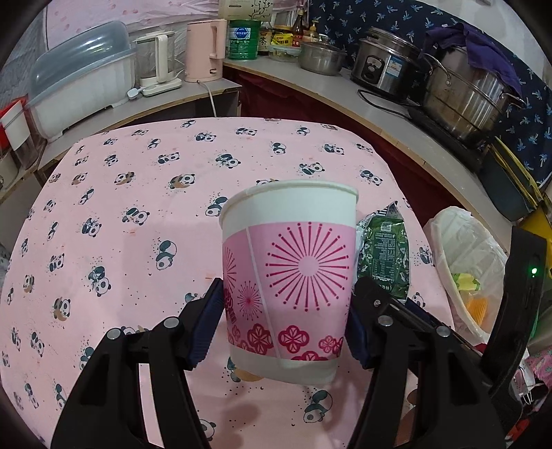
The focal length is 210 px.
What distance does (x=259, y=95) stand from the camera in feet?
2.17

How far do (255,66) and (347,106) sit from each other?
1.307 ft

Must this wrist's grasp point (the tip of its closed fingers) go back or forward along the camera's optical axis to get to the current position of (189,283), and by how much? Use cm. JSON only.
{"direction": "forward", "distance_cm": 5.0}

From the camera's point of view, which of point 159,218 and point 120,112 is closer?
point 159,218

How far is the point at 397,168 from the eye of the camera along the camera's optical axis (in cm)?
42.0

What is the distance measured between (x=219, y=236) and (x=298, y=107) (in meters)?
0.51

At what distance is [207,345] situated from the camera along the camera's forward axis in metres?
0.08

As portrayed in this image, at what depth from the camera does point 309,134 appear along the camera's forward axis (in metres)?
0.36

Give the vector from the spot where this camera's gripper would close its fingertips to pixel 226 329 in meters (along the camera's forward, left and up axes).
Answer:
(0.030, 0.042, -0.054)

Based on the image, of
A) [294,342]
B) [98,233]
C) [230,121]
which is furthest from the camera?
[230,121]

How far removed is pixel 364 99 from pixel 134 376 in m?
0.69

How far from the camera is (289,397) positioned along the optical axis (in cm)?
13.1

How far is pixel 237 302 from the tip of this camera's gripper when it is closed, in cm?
4.4

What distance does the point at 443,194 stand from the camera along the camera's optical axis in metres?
0.35

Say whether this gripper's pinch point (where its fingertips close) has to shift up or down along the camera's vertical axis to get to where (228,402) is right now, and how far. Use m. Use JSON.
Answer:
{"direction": "down", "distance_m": 0.108}

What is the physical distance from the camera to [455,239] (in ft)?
1.08

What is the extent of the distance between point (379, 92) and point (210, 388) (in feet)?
2.87

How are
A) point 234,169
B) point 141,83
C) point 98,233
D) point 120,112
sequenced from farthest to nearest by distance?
point 141,83
point 120,112
point 234,169
point 98,233

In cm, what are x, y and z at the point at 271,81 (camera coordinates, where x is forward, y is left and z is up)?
(56.2, 1.7, 44.9)

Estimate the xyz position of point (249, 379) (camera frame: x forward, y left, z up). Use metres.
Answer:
(0.138, 0.022, -0.125)

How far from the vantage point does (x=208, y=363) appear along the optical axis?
5.54 inches

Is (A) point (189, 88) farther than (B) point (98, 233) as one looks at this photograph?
Yes

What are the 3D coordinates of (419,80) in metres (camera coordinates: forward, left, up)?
(0.606, -0.617, 0.621)

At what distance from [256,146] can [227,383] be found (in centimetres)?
31.4

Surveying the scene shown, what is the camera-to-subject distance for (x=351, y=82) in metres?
0.64

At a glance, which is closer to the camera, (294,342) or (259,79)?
(294,342)

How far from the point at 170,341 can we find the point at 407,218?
1.002ft
